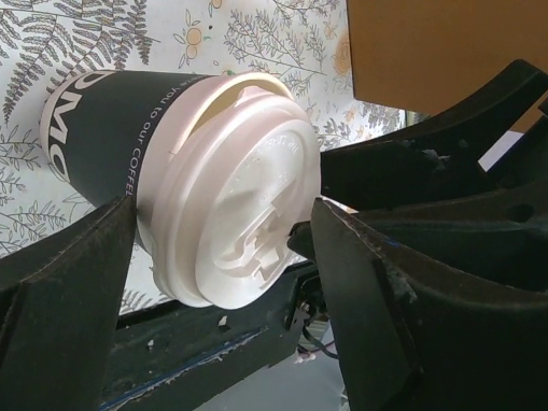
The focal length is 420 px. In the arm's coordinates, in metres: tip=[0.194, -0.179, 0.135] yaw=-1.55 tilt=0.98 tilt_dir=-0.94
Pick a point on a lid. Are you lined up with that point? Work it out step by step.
Lid: pixel (241, 180)
Going straight down, the gripper lands at: (223, 207)
Offset right in the picture ≈ 0.002 m
Offset up in the picture ≈ 0.012 m
Picture right, in the arm's axes = (cos(yaw), sin(yaw)) = (cos(-1.55), sin(-1.55)) = (0.021, -1.000)
Picture up, in the arm's axes = (-sin(yaw), cos(yaw)) = (1.000, 0.021)
Move = offset right × picture right + offset up × picture up = 0.002 × (0.021, -1.000) + 0.012 × (1.000, 0.021) = (0.012, -0.002) m
Goal = tip + move = (0.194, -0.179) + (0.012, -0.002) = (0.206, -0.181) m
Distance to move = √(0.012² + (-0.002)²) = 0.012 m
Lined up (within 0.02 m)? 0.012 < 0.02, so yes
